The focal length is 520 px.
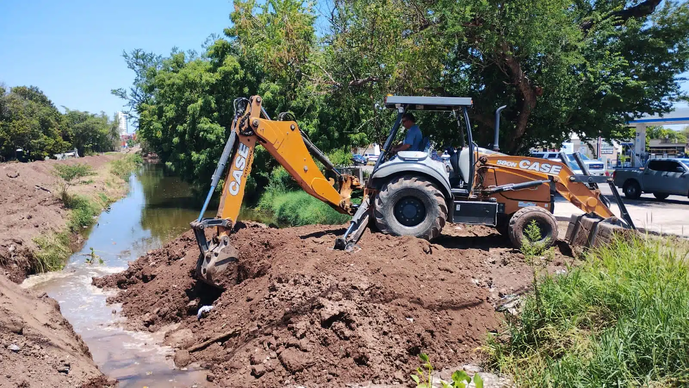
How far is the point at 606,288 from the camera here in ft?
17.7

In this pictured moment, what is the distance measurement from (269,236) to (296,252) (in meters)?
0.97

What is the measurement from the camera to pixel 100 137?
71.2 metres

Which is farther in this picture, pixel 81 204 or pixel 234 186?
pixel 81 204

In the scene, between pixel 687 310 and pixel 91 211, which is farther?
pixel 91 211

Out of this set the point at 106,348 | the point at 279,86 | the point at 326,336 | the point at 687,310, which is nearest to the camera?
the point at 687,310

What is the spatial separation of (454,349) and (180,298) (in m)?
4.38

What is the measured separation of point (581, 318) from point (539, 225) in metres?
3.79

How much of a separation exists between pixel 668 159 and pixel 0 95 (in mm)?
45709

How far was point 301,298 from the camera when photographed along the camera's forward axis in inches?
253

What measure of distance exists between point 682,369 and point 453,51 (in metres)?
14.3

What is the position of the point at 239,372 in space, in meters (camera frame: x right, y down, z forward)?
(-1.20, 2.03, 5.94)

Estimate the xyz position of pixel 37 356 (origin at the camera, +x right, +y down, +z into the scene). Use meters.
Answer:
(-3.19, 1.69, 5.44)

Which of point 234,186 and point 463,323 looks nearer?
point 463,323

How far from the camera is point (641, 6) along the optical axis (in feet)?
61.5

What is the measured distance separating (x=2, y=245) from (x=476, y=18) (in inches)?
533

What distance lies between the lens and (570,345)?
16.9 ft

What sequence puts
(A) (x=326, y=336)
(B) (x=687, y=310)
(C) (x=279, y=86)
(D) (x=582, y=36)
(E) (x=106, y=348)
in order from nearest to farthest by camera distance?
1. (B) (x=687, y=310)
2. (A) (x=326, y=336)
3. (E) (x=106, y=348)
4. (D) (x=582, y=36)
5. (C) (x=279, y=86)

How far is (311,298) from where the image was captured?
6.38 m

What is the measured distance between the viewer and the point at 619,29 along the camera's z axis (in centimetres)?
1859

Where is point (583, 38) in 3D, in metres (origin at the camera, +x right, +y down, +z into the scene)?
(8.00, -5.21, 17.48)

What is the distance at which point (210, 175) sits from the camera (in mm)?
21781

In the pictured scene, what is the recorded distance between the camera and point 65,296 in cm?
966
